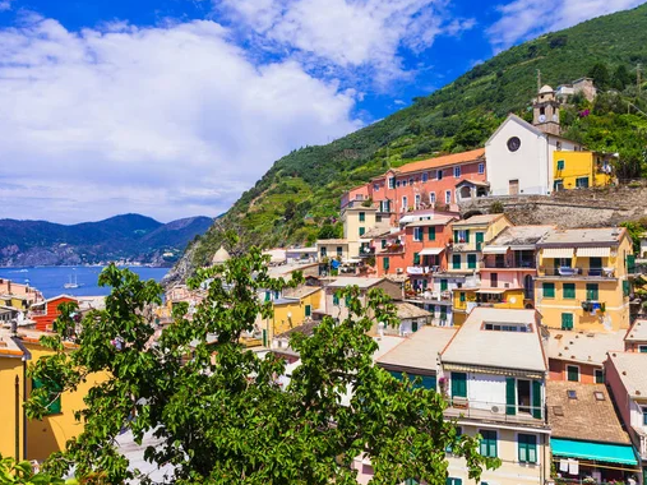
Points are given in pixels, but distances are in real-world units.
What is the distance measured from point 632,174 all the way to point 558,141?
6.87 meters

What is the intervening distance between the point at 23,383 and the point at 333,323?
10789 mm

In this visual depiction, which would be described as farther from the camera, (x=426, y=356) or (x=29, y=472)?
(x=426, y=356)

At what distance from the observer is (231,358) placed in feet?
23.6

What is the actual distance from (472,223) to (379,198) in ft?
84.3

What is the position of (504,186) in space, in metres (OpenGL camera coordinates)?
(17.91, 5.49, -46.07)

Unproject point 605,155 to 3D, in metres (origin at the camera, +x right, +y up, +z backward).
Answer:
(26.08, 8.09, -43.42)

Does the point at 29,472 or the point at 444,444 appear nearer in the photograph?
the point at 29,472

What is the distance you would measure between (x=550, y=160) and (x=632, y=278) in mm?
15303

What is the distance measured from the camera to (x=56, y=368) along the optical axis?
261 inches

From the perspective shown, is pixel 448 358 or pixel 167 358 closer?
pixel 167 358

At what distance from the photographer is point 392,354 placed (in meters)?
21.8

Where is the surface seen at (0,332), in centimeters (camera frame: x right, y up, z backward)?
(-1200, -335, -1662)

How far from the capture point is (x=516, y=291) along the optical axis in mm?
31449

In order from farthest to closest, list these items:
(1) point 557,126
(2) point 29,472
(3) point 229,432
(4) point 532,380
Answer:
(1) point 557,126
(4) point 532,380
(3) point 229,432
(2) point 29,472

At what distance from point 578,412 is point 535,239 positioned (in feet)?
50.1

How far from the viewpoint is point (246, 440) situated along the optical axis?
6.33 metres

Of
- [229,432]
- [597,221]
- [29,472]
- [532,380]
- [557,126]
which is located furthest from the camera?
[557,126]

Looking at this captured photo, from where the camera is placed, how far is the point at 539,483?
670 inches

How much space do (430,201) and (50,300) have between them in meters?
39.5

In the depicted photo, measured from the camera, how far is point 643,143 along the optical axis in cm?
5217

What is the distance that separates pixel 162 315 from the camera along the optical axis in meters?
49.8

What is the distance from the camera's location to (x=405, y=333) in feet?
101
